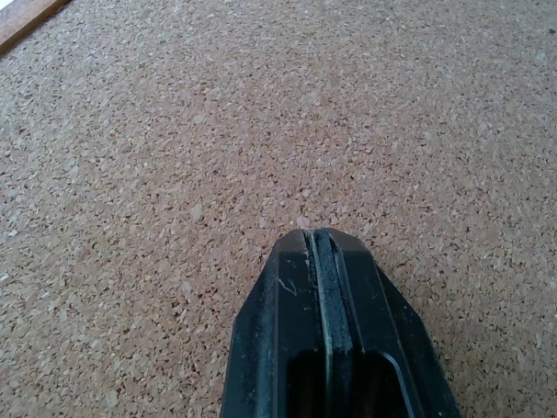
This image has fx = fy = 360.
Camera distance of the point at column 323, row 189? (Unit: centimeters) 11.9 centimeters
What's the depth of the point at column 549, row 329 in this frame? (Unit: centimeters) 9.7 centimeters
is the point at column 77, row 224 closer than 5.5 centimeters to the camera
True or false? False
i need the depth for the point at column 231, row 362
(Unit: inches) 2.4 inches
